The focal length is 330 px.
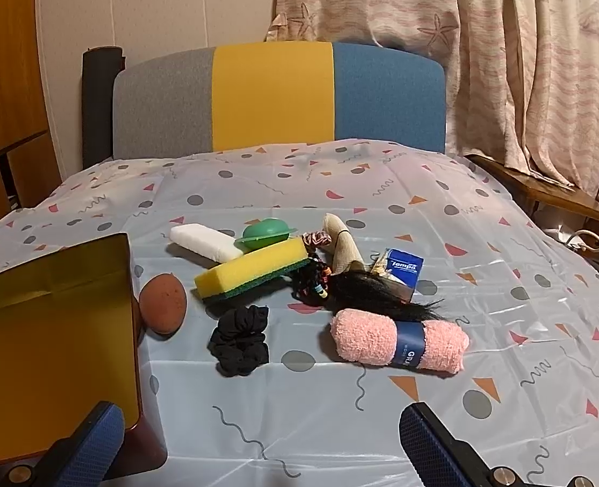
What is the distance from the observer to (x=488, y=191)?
2.102ft

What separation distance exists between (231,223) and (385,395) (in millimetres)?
344

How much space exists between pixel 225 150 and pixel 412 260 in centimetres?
79.4

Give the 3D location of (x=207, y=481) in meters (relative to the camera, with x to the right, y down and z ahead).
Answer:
(-0.057, 0.151, 0.166)

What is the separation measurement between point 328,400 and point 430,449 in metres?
0.171

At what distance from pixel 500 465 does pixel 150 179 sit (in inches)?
29.58

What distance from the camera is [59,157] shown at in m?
1.281

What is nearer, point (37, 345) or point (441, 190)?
point (37, 345)

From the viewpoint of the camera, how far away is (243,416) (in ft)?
0.709

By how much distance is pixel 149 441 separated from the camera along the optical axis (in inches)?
6.14

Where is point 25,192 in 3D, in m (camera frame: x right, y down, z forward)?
(-1.124, -0.280, 1.033)

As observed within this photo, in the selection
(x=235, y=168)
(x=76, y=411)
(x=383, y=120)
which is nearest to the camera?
(x=76, y=411)

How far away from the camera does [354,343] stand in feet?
0.854

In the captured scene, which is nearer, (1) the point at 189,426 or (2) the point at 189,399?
(1) the point at 189,426

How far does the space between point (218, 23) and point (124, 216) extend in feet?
3.204

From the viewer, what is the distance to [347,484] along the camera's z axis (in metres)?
0.173

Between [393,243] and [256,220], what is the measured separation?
8.15 inches

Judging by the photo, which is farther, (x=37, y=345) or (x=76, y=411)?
(x=37, y=345)

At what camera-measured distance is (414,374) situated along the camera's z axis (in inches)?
10.37

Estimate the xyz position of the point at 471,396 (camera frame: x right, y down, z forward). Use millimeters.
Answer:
(156, 125, 241)

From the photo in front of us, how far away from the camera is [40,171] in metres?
1.138

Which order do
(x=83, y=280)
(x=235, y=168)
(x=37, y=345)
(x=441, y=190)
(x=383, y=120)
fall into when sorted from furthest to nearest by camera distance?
(x=383, y=120), (x=235, y=168), (x=441, y=190), (x=83, y=280), (x=37, y=345)

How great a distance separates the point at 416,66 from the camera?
0.945 metres
